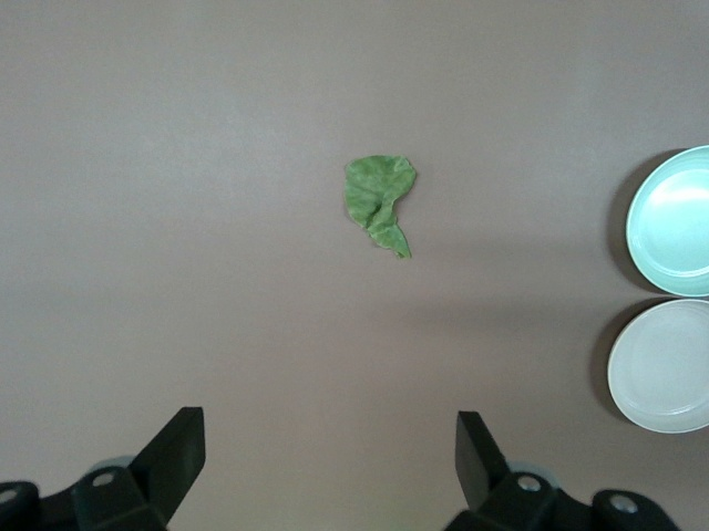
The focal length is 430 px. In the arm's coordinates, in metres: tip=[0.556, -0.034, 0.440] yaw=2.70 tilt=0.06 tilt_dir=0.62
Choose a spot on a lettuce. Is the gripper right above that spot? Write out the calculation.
Lettuce: pixel (380, 202)
Spot straight below the gripper: (359, 270)
Offset right in the image: about 0.030 m
Offset up in the image: about 0.093 m
Image right, in the arm's axes = (cos(yaw), sin(yaw)) = (cos(2.70), sin(2.70)) = (-0.904, 0.427)
Image up, in the arm's axes = (-sin(yaw), cos(yaw)) = (-0.427, -0.904)
Move = offset right * image right + offset up * image up = 0.030 * (-0.904, 0.427) + 0.093 * (-0.427, -0.904) = (-0.067, -0.071) m
New position = tip + move = (0.556, -0.034) + (-0.067, -0.071) = (0.489, -0.105) m
Length of the move = sqrt((-0.067)^2 + (-0.071)^2) = 0.098 m
Lined up (within 0.02 m)? 0.098 >= 0.02, so no
